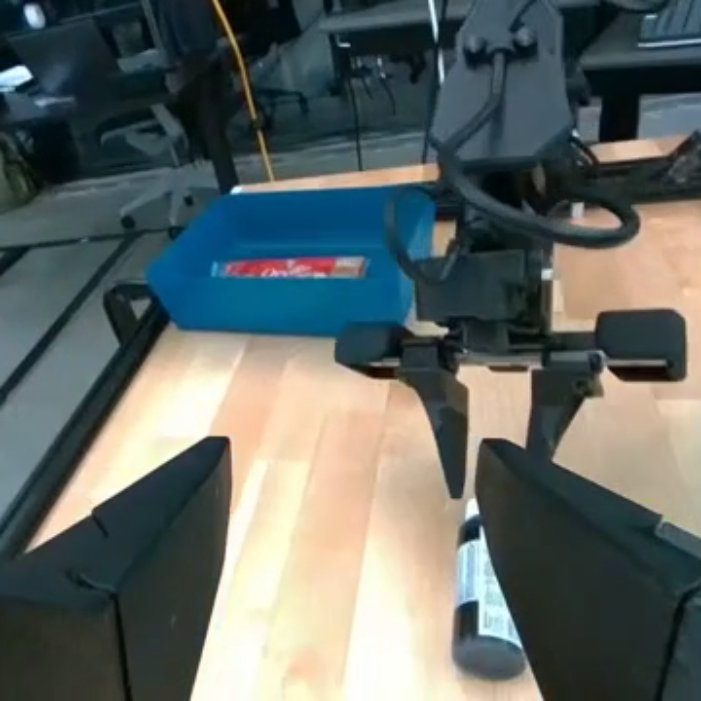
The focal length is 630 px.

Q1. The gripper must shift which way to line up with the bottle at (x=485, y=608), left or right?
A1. Right, as far as I can tell.

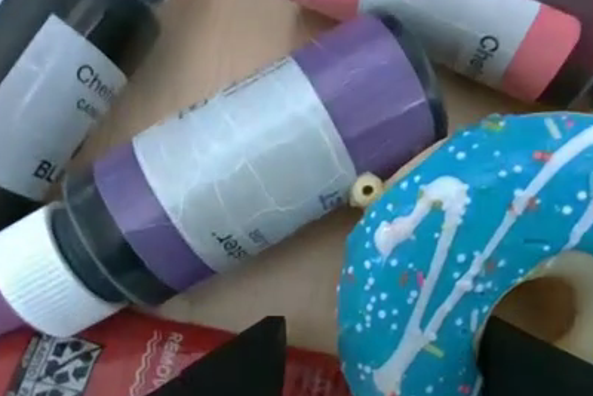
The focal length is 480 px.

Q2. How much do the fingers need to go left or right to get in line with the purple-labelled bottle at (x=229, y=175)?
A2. It's 3.2 cm to the left.

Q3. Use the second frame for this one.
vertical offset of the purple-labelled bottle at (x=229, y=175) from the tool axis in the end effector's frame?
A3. Go 3.7 cm up.

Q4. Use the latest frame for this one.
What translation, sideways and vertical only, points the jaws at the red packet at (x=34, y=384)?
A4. Shift 8.1 cm to the left and 1.2 cm down.

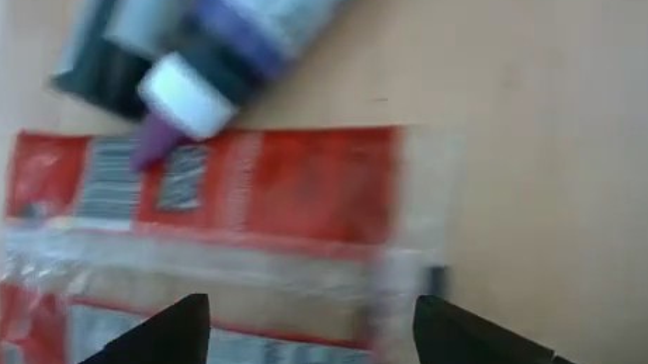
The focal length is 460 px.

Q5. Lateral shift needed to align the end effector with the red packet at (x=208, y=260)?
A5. Should be 3.2 cm to the left.

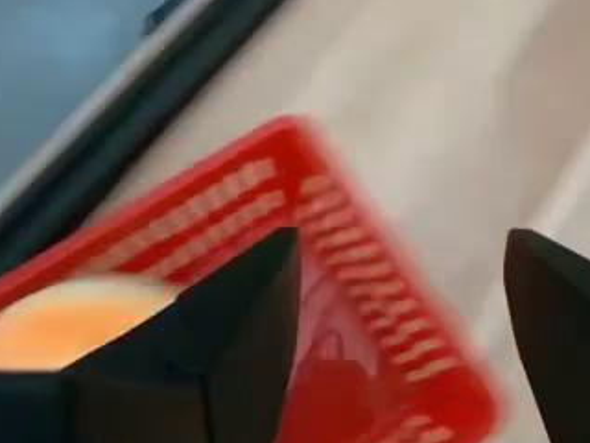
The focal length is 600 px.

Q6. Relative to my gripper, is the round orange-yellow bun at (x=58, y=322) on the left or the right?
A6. Left, no doubt.

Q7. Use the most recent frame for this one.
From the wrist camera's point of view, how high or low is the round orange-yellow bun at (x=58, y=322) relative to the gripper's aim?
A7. Offset is 4.6 cm down.

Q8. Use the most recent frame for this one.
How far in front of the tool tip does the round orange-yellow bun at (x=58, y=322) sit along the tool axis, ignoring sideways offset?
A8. The round orange-yellow bun at (x=58, y=322) is 4.3 cm ahead.

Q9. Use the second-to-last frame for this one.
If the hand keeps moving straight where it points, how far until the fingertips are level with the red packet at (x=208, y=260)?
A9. The red packet at (x=208, y=260) is 5.7 cm ahead.

